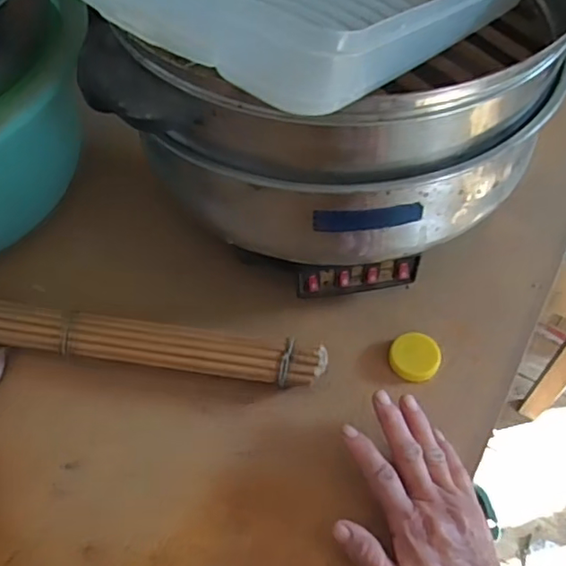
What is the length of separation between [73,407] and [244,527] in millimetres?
174

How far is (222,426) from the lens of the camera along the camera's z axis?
45.7cm

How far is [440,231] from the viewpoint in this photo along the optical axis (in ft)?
1.283

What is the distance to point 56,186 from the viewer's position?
23.07 inches

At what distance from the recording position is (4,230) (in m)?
0.556

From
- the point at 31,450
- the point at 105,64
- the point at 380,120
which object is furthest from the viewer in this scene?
the point at 31,450

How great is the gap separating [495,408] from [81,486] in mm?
325

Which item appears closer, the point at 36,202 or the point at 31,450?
the point at 31,450

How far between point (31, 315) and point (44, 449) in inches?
4.26

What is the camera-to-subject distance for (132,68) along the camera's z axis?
335 mm

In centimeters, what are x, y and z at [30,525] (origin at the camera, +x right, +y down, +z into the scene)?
(-18.5, 17.7, 42.3)

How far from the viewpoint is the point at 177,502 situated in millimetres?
427

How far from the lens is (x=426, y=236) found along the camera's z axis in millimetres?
393

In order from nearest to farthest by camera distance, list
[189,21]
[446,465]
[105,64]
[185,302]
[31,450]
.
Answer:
1. [189,21]
2. [105,64]
3. [446,465]
4. [31,450]
5. [185,302]

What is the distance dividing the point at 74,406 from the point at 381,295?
10.99 inches

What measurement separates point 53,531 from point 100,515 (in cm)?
3.4

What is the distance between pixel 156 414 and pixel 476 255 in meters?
0.317

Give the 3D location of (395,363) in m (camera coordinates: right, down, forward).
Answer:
(0.093, 0.066, 0.479)

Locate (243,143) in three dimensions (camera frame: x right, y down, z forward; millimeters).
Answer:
(-24, -83, 346)

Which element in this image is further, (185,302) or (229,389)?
(185,302)

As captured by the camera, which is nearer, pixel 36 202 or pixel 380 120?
pixel 380 120

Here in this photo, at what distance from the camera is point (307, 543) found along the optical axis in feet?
1.317

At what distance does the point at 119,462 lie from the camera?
0.448 metres
